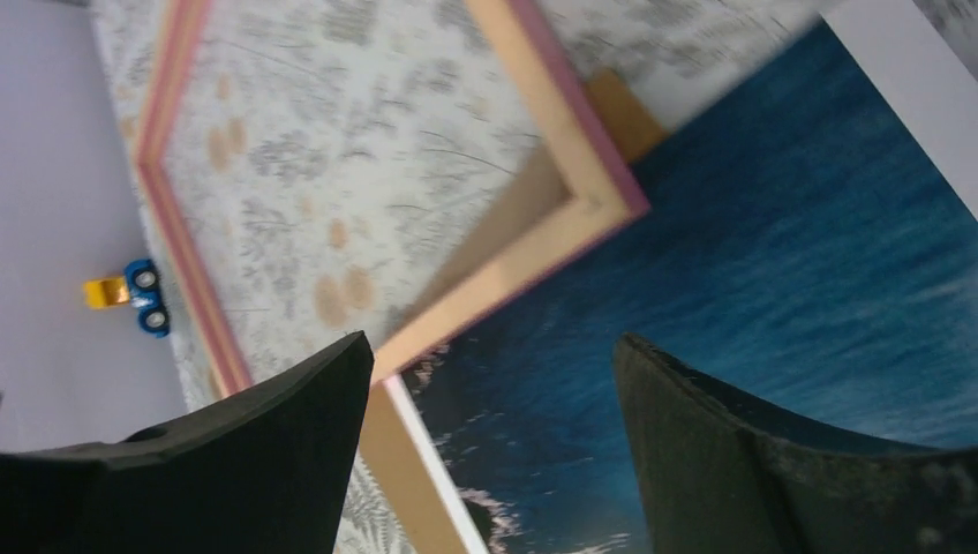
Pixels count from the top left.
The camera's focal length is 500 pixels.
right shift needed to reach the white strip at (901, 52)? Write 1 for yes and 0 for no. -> 1
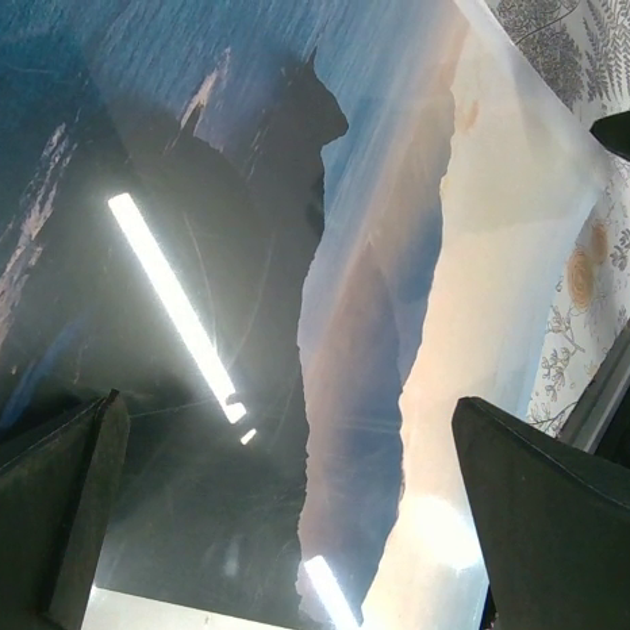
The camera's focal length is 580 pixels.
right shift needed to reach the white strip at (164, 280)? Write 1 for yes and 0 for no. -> 0
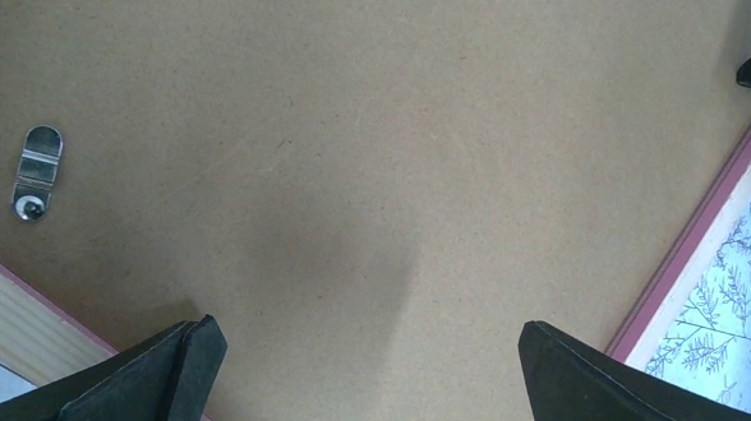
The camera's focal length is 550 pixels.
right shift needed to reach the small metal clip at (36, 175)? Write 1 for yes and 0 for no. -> 0
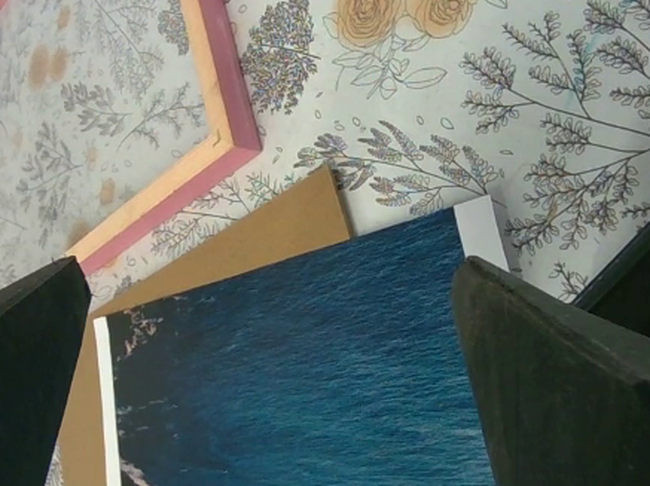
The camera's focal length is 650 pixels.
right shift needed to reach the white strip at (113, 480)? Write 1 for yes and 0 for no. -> 0
